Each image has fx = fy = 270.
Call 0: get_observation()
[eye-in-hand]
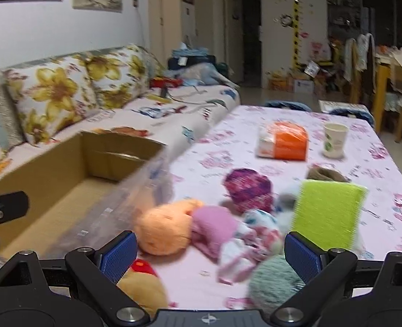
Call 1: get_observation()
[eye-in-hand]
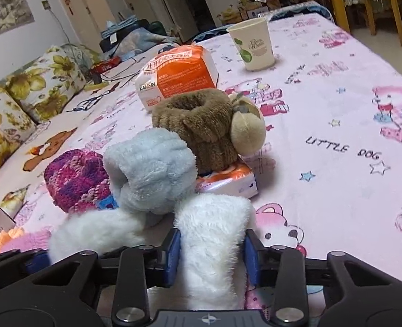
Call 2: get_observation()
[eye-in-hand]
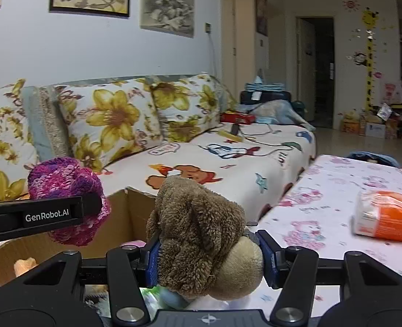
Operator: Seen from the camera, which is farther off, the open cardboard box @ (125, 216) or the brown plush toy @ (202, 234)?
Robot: open cardboard box
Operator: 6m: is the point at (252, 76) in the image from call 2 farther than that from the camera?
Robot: no
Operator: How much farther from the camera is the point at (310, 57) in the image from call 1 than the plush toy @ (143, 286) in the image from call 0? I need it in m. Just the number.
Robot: 0.12
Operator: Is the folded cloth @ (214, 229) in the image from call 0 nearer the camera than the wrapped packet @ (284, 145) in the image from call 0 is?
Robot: yes
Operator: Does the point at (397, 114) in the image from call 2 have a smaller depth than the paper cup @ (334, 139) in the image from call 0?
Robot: no
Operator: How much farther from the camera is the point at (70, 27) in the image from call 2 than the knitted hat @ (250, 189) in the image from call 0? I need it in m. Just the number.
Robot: 0.68
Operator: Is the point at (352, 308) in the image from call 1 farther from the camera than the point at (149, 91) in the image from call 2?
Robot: no
